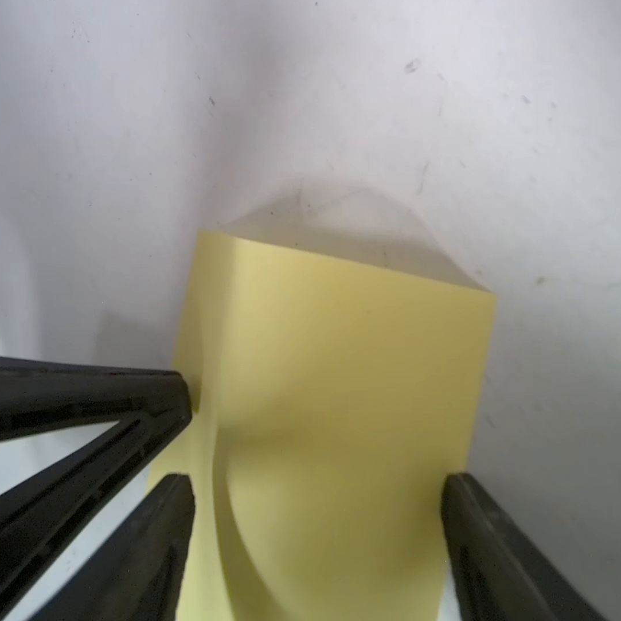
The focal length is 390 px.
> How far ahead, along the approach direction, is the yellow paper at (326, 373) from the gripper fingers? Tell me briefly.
2.0 centimetres.
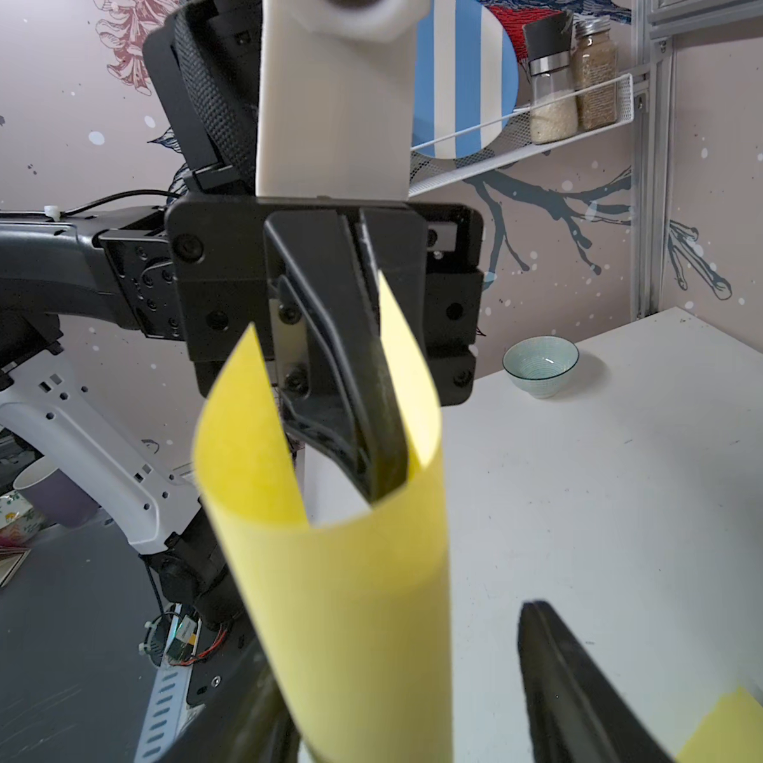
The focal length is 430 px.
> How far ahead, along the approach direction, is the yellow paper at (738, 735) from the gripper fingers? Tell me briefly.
10.6 centimetres.
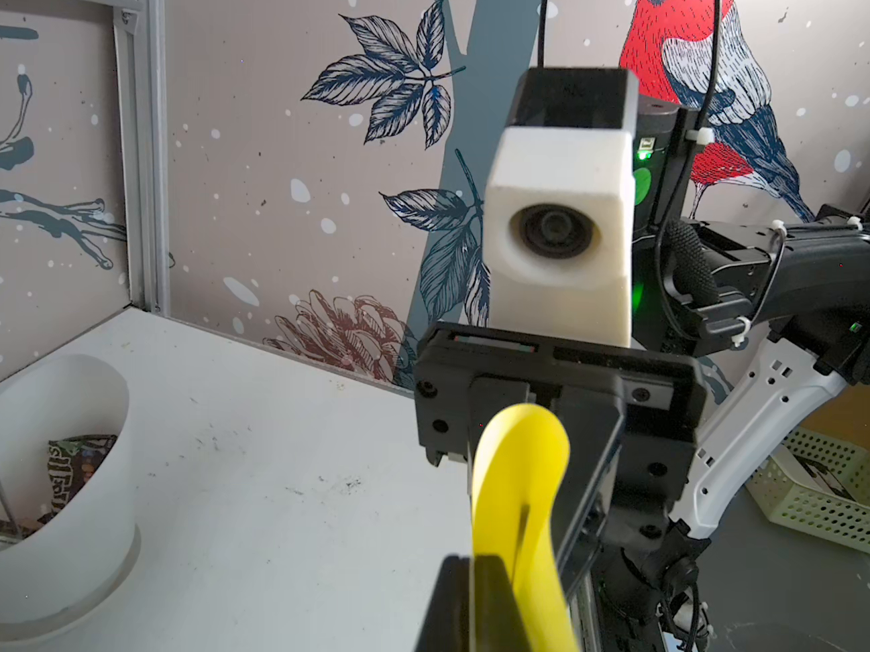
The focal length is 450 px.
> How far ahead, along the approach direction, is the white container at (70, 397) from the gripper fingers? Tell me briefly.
24.2 centimetres.
